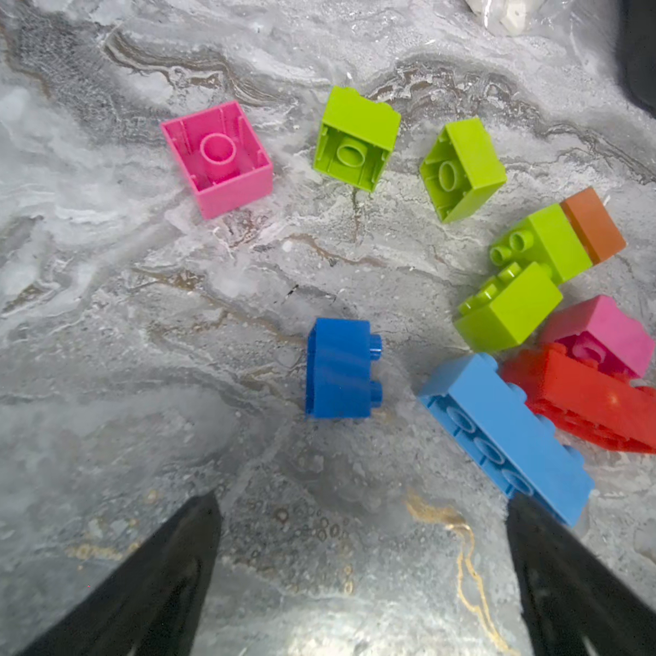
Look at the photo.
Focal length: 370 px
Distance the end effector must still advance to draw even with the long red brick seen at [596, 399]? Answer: 54 mm.
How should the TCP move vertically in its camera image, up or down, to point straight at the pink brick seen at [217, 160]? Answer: Up.
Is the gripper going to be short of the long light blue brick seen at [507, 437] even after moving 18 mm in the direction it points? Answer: Yes.
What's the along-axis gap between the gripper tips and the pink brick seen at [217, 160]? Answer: 101 mm.
